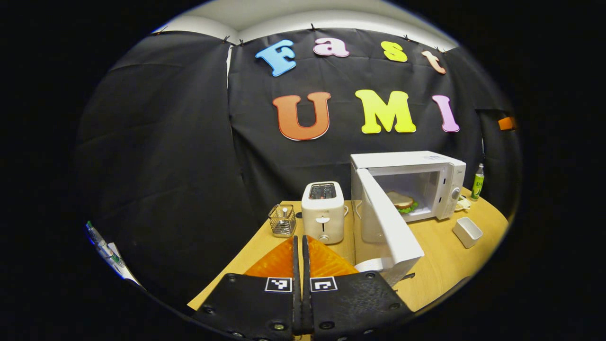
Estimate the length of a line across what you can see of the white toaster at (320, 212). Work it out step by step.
Actual size ≈ 11.9 cm
Edge pixels: (301, 214), (346, 211)
Size in pixels = √((346 − 301)² + (214 − 211)²) = 45 px
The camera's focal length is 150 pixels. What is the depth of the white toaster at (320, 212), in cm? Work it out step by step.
Distance = focal length × actual size ÷ size in pixels = 150 × 11.9 ÷ 45 = 39.7 cm
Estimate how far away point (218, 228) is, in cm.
64.7
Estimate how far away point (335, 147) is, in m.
0.748
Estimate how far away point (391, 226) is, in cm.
12.6
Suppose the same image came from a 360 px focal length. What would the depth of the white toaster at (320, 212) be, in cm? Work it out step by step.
Distance = focal length × actual size ÷ size in pixels = 360 × 11.9 ÷ 45 = 95.2 cm
